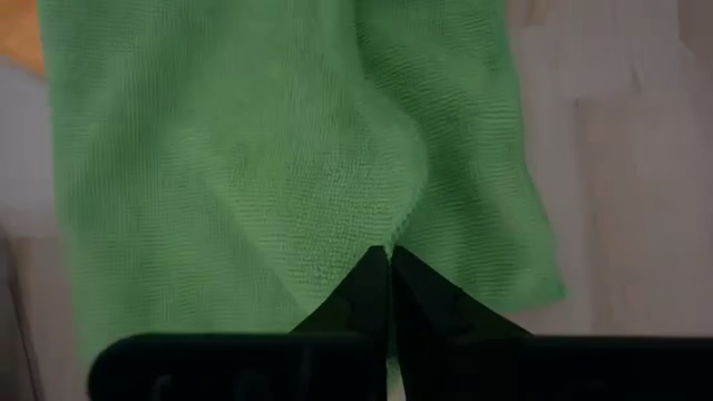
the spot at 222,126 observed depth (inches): 6.0
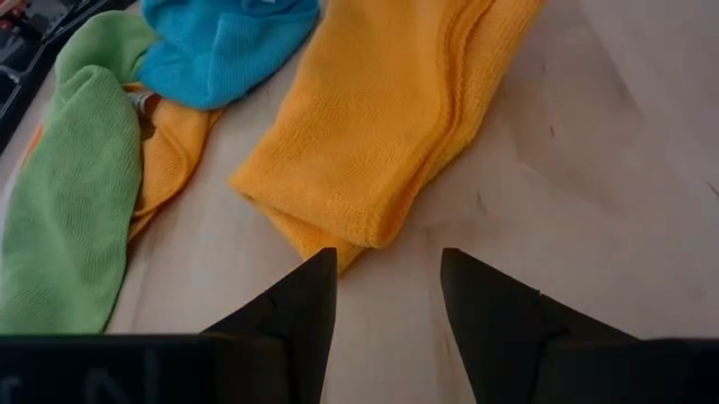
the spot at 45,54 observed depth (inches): 23.2
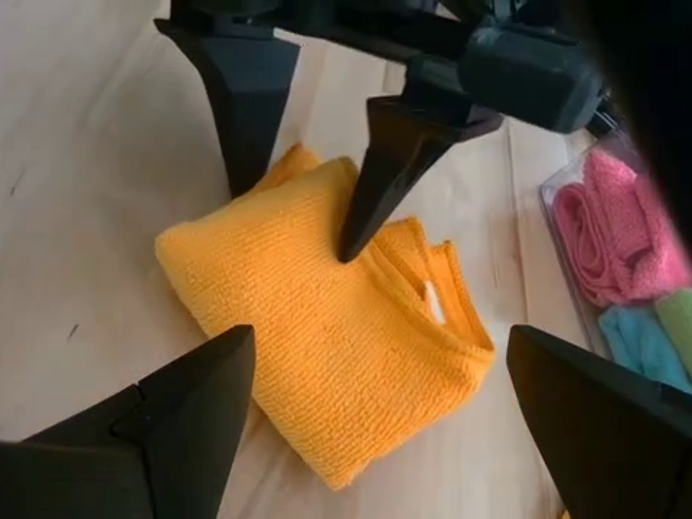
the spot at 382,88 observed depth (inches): 12.8
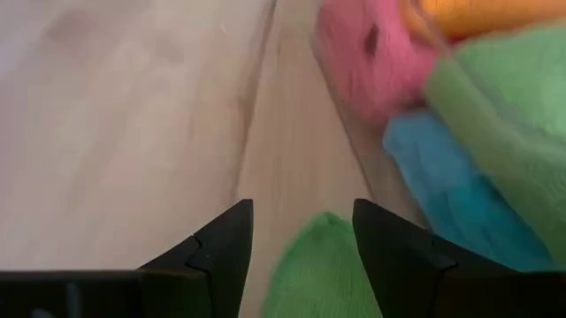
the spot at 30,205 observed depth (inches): 4.9
